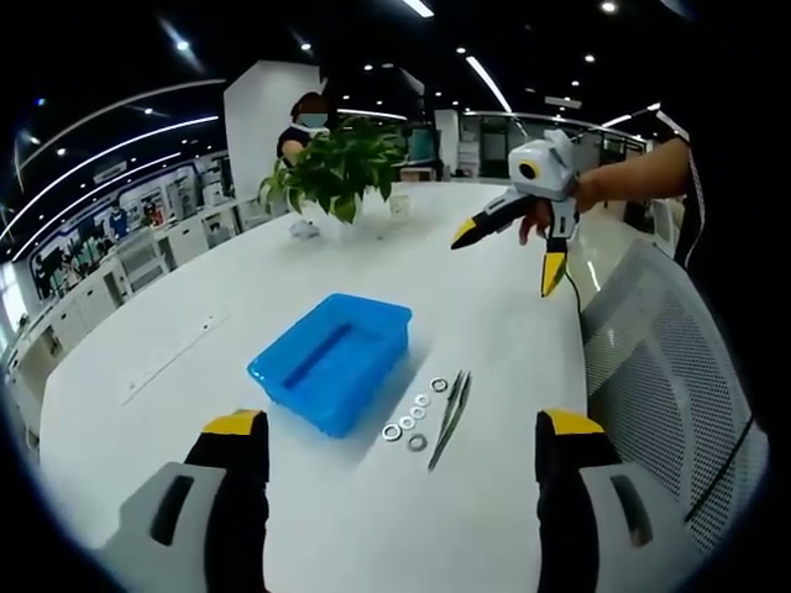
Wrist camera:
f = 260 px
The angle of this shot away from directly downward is 58°.
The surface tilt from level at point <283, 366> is 83°.
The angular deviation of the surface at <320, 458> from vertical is 90°.
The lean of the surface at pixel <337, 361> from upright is 89°.
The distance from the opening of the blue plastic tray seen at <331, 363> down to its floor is 4.9 centimetres.
